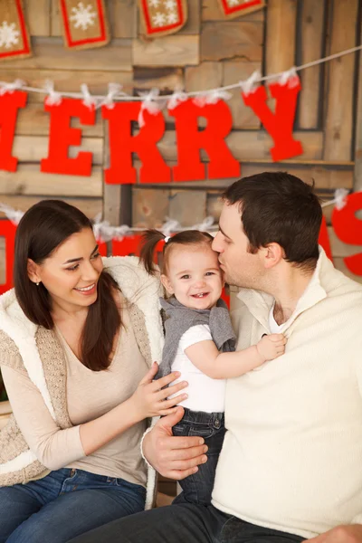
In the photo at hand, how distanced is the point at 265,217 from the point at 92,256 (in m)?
0.58

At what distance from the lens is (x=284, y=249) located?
1684mm

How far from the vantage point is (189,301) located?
1.83 meters

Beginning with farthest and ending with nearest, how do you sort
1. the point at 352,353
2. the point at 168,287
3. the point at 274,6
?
the point at 274,6
the point at 168,287
the point at 352,353

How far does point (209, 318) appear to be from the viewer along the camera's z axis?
1.80 meters

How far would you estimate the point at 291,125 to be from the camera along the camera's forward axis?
3.15 meters

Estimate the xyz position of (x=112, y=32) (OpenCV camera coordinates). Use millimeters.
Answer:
(-359, -1256, 3178)

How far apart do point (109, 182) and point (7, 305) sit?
1448mm

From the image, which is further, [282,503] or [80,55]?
[80,55]

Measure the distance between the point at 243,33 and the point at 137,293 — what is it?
5.95 ft

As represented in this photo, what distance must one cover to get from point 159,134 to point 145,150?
0.11 meters

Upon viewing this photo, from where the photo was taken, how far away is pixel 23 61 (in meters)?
3.21

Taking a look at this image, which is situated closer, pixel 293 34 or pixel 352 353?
pixel 352 353

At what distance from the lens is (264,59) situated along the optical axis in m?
3.18

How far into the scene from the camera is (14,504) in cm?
183

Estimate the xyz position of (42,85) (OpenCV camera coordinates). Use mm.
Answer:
(-736, -992, 3229)

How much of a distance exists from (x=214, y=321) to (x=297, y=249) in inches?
12.4

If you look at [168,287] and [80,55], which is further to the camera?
[80,55]

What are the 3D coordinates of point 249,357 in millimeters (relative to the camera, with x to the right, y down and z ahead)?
(183, 229, 1624)

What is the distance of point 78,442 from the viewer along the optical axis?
1799 millimetres

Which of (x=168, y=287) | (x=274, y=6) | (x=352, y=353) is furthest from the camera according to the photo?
(x=274, y=6)

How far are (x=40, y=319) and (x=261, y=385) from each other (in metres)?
0.72

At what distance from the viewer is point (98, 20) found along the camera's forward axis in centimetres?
313
